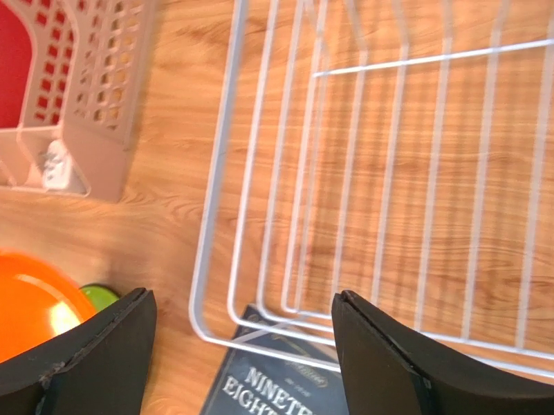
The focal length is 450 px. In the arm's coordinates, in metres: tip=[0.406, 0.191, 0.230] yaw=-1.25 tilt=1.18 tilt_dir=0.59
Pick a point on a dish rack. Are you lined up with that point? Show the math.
Dish rack: pixel (451, 137)
Where the gripper would land if it went straight down: (405, 322)
Gap right in the picture ≈ 0.045 m
Gap up in the picture ≈ 0.130 m
Picture right, in the arm's axes = (cos(yaw), sin(yaw)) = (cos(-1.25), sin(-1.25)) = (0.315, -0.949)
Picture up, in the arm's axes = (-sin(yaw), cos(yaw)) = (0.949, 0.315)
Move = gap right · picture right + gap up · picture up = 0.045 · (0.315, -0.949) + 0.130 · (0.949, 0.315) = (0.138, -0.002) m
Goal = tip + move = (0.406, 0.191) + (0.138, -0.002) = (0.544, 0.189) m
Length of the move = √(0.138² + (-0.002)²) = 0.138 m
Lined up (within 0.02 m)? 0.138 ≥ 0.02, so no
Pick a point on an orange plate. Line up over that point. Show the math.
Orange plate: pixel (3, 298)
Where the gripper would land if it went straight down: (405, 322)
Gap right in the picture ≈ -0.239 m
Gap up in the picture ≈ 0.018 m
Picture right, in the arm's axes = (cos(yaw), sin(yaw)) = (cos(-1.25), sin(-1.25)) = (0.315, -0.949)
Picture up, in the arm's axes = (-sin(yaw), cos(yaw)) = (0.949, 0.315)
Move = gap right · picture right + gap up · picture up = -0.239 · (0.315, -0.949) + 0.018 · (0.949, 0.315) = (-0.058, 0.232) m
Goal = tip + move = (0.406, 0.191) + (-0.058, 0.232) = (0.348, 0.423) m
Length of the move = √((-0.058)² + 0.232²) = 0.239 m
Lined up before the move (within 0.02 m)? 0.239 ≥ 0.02, so no
